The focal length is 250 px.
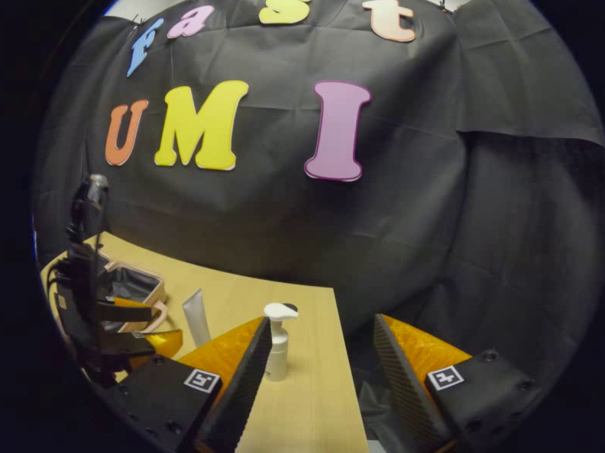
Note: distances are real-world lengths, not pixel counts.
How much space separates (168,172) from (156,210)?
159 mm

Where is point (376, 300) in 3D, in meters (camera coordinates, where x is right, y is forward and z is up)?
(0.257, 0.819, -0.296)

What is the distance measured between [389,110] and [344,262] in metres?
0.56

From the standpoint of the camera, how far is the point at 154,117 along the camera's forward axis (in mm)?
695

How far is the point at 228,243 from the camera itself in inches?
31.40

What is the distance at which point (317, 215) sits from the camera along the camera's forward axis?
0.76m

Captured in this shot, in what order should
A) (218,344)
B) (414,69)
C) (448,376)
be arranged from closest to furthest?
(448,376)
(218,344)
(414,69)

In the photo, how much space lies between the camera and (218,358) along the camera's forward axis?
0.09 m

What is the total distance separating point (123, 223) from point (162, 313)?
503 millimetres

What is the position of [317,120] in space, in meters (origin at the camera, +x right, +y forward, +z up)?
(0.040, 0.675, 0.352)

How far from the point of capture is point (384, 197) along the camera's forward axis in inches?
28.63

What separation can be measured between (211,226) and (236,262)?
0.518 feet

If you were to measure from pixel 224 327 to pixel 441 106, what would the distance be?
3.259ft

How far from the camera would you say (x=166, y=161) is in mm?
734

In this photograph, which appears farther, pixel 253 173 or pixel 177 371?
pixel 253 173

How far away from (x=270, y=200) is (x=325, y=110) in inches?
13.78

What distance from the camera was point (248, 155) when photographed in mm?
719

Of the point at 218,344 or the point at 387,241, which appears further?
the point at 387,241

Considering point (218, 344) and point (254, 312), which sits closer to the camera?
point (218, 344)

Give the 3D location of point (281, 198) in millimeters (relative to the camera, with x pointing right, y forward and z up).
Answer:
(-63, 746, 96)

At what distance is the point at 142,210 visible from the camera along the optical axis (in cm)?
78.3

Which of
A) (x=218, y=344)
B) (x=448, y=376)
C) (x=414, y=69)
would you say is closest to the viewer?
(x=448, y=376)

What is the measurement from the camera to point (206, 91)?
67.4 centimetres
